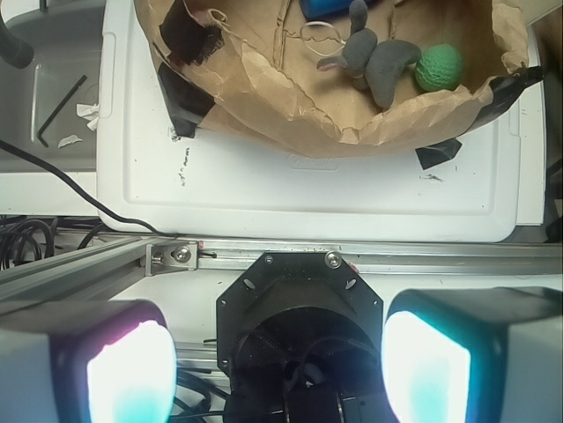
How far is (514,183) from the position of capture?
0.323 m

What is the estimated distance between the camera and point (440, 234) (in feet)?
1.076

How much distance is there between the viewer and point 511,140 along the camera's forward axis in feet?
1.066

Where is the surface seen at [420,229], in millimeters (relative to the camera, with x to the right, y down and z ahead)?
(176, 16, 329)

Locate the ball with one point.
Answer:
(440, 68)

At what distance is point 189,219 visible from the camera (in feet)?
1.113

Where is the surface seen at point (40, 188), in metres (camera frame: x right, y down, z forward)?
(-0.282, -0.034, 0.341)

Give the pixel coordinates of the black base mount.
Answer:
(300,299)

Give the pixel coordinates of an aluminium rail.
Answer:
(106, 256)

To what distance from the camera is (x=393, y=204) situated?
0.330 meters

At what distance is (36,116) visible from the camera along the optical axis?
0.345 m

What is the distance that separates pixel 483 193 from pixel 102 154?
0.451 m

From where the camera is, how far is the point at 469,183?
32.6cm

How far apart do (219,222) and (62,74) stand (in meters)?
0.278

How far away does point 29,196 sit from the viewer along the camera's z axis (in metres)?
0.342

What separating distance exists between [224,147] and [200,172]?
0.040m
